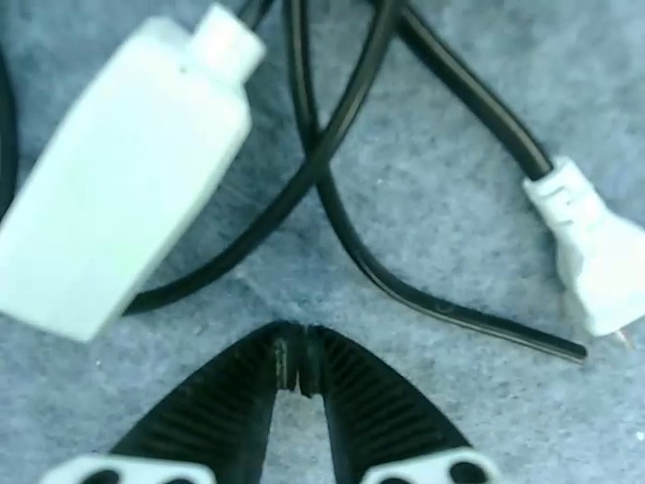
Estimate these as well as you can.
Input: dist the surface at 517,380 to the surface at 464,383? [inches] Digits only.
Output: 0.6
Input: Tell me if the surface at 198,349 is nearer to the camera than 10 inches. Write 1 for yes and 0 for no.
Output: 1
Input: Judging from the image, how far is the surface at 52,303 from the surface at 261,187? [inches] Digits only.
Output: 2.2
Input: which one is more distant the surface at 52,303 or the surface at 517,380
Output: surface at 517,380
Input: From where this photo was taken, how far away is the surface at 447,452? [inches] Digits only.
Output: 3.3
